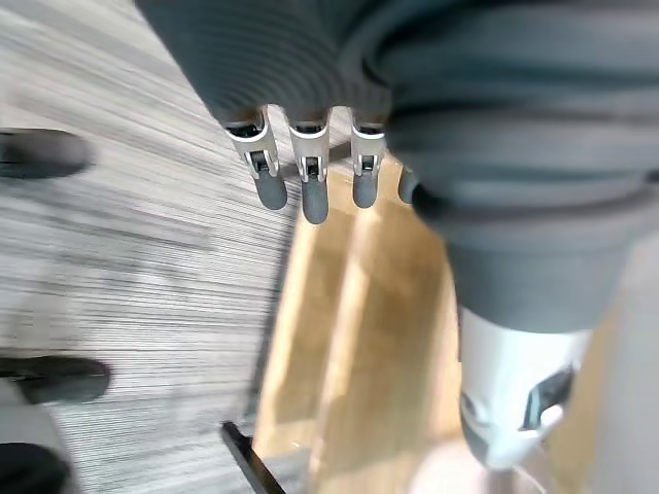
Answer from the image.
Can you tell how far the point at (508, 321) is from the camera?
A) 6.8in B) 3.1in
B)
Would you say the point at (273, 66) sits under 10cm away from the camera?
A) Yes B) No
A)
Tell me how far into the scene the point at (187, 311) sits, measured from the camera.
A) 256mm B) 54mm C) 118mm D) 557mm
D)
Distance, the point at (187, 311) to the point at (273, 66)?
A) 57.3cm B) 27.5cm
A)
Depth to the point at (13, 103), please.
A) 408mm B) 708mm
A)
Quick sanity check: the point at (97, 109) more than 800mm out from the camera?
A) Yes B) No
B)
